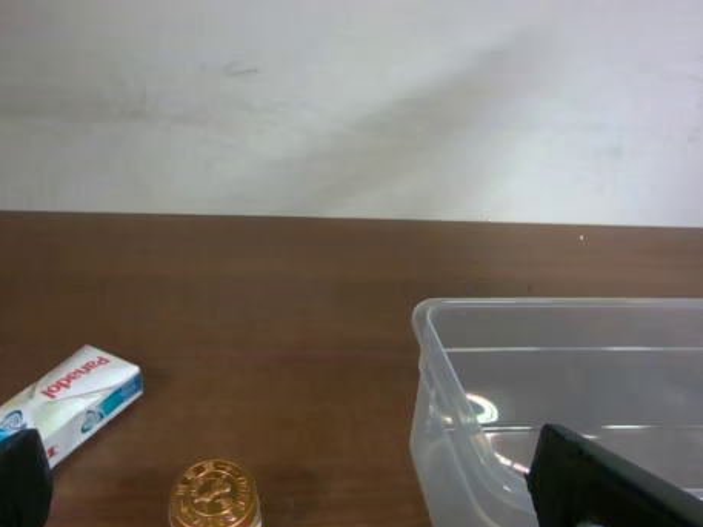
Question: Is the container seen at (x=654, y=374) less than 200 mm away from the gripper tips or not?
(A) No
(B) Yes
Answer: A

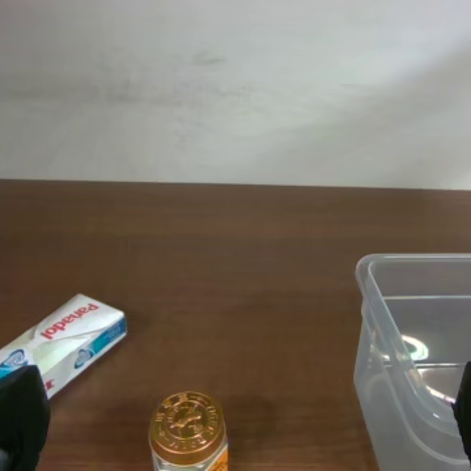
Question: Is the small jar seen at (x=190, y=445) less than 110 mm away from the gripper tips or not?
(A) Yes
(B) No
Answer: B

